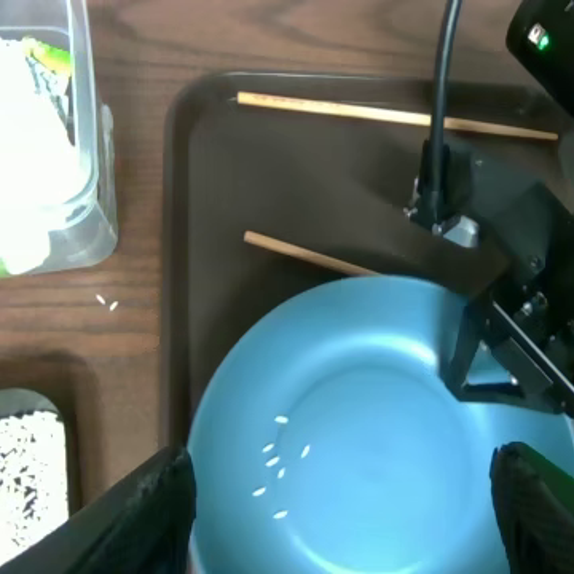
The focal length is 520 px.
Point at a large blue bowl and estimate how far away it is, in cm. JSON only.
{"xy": [338, 447], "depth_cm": 30.0}
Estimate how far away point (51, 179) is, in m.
0.264
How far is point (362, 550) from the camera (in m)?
0.286
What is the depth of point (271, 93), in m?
0.369
